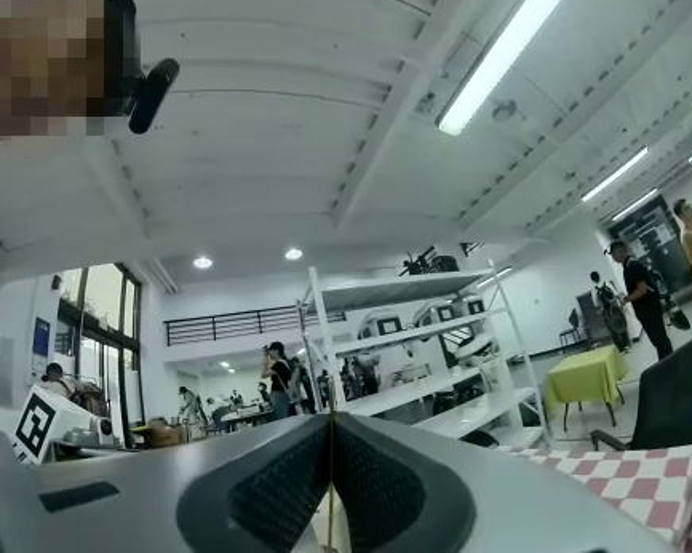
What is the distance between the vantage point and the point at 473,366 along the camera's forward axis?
1796 millimetres

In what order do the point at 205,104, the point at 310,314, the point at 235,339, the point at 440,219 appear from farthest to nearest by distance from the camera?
1. the point at 235,339
2. the point at 440,219
3. the point at 310,314
4. the point at 205,104

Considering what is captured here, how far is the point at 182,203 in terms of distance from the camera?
6.207 feet

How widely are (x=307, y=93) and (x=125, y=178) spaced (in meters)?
1.468

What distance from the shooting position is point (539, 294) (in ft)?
15.930

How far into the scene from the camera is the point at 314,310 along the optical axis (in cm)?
209.5

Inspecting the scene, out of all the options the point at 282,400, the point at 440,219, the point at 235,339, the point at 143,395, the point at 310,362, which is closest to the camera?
the point at 310,362

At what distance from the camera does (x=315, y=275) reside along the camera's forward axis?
1626 mm

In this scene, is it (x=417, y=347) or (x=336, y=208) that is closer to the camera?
(x=336, y=208)

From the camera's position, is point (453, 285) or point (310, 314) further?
point (453, 285)

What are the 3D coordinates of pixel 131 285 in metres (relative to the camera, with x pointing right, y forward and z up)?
(-5.974, 5.449, -0.122)

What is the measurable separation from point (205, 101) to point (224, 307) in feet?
23.629

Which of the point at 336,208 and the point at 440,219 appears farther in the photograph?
the point at 440,219

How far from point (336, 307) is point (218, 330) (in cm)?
646.9

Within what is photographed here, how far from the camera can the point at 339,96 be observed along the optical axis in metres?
1.463

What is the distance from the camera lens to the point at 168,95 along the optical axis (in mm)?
1083

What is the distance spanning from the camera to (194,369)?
6.668 meters

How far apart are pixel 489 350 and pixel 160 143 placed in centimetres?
303.6

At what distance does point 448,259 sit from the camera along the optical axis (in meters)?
2.311

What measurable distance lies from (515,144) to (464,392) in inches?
107.68

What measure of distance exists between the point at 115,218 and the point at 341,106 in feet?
7.070

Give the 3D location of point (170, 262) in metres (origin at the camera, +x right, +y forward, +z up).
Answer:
(-4.905, 5.920, 0.468)

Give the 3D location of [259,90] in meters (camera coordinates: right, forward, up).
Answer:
(-0.513, 1.281, 1.164)
